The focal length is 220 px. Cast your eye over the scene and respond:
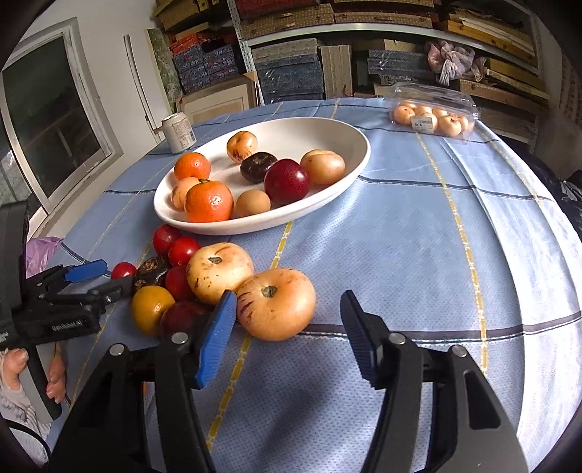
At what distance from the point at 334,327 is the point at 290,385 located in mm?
45

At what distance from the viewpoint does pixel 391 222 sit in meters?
0.179

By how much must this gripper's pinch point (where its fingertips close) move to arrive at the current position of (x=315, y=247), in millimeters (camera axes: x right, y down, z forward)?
(21, -30, 47)

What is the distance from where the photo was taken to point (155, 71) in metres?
1.035

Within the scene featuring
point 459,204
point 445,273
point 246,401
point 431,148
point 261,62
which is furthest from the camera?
point 261,62

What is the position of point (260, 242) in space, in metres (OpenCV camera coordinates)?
(-0.023, 0.002, 0.193)

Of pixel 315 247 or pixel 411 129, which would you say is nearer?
pixel 315 247

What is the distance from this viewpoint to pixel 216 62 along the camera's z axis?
3.620ft

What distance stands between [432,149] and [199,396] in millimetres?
382

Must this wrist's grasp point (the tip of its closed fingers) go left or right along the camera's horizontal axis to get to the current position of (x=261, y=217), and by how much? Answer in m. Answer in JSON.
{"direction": "left", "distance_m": 0.019}

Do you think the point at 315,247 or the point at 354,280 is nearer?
the point at 354,280

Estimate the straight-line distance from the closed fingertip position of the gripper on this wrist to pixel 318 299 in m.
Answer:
0.026

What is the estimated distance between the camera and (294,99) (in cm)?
118.1

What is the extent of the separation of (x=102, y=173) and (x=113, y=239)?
113.7cm

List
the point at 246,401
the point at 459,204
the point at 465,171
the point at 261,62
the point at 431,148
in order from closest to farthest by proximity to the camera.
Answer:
the point at 246,401
the point at 459,204
the point at 465,171
the point at 431,148
the point at 261,62

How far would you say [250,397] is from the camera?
0.349ft

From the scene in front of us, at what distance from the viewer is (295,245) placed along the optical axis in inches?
7.17

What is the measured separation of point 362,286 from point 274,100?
140.9cm

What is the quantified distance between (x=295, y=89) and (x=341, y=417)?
143.9 centimetres

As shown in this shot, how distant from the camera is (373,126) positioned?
332 millimetres

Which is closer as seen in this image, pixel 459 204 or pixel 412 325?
pixel 412 325

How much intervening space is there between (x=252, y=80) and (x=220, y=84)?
236mm

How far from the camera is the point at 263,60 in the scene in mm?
1022

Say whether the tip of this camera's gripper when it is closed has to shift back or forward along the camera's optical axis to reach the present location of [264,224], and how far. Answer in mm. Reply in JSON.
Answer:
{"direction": "forward", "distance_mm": 37}

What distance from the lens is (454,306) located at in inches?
4.50

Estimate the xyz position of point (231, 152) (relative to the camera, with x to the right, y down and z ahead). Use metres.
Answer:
(-0.075, -0.116, 0.276)

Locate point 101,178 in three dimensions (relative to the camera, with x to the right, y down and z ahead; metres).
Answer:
(-1.090, -0.356, 0.929)
